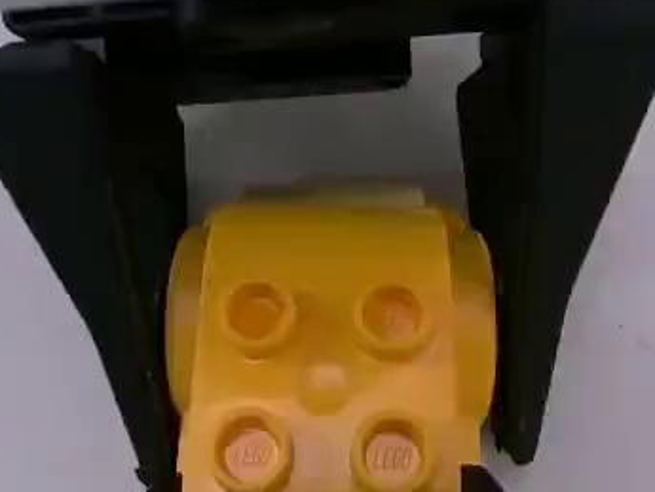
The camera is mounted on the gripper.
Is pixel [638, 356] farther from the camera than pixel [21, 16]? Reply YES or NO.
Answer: YES.
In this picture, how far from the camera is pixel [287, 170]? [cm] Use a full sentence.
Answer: The distance from the camera to pixel [287, 170] is 17.1 cm.
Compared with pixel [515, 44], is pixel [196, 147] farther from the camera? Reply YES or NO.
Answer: YES.
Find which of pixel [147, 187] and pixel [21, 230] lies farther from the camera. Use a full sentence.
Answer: From the camera's viewpoint, the farther of pixel [147, 187] and pixel [21, 230] is pixel [21, 230].
